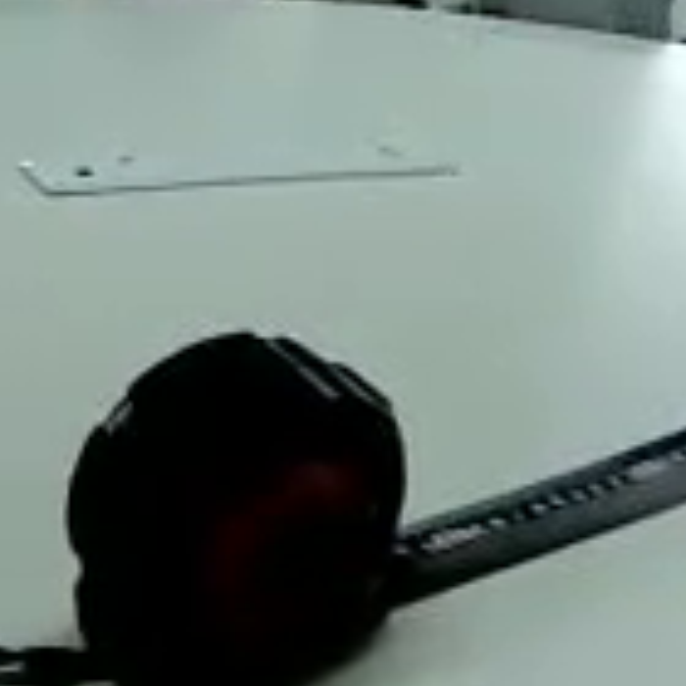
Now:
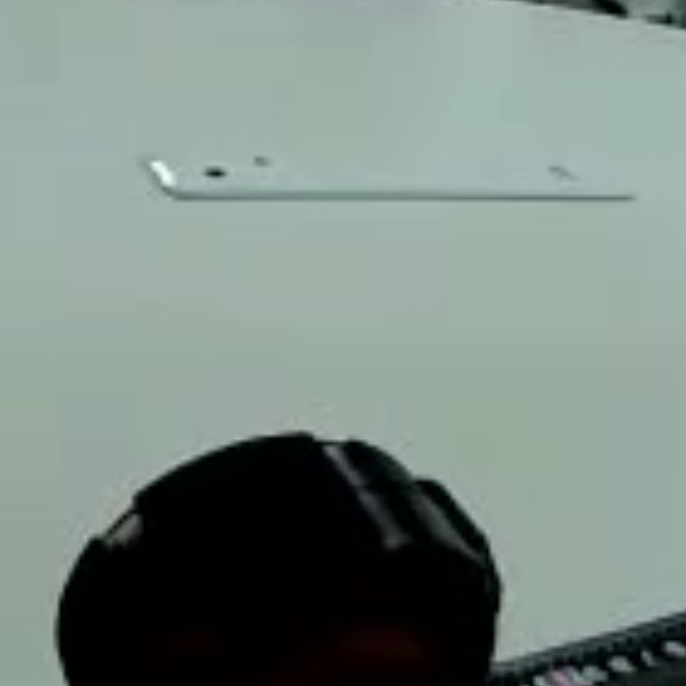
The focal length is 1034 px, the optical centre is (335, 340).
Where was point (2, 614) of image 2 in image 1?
[0, 525]
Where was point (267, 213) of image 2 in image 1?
[133, 204]
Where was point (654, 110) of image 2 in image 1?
[465, 92]
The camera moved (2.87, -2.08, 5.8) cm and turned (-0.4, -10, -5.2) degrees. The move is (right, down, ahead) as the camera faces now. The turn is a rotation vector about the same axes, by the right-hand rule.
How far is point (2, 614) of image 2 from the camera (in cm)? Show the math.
In image 1: (0, 525)
Lens distortion: too large to triangulate
Depth ≈ 24.5 cm
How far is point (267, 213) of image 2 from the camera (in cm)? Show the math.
In image 1: (133, 204)
Lens distortion: small
Without the rotation = (133, 204) rotated by (0.4, 10, 5.2) degrees = (329, 190)
Shift in x = 329 − 267 = 62 px
Pixels from centre = 329 − 335 = -6 px
Depth = (focal length × move right − pixels from centre × move ahead) ÷ shift = (1034 × 2.87 − (-6) × 5.8) ÷ 62 = (2967.58 − (-34.8)) ÷ 62 = 3002.38 ÷ 62 = 48.4 cm
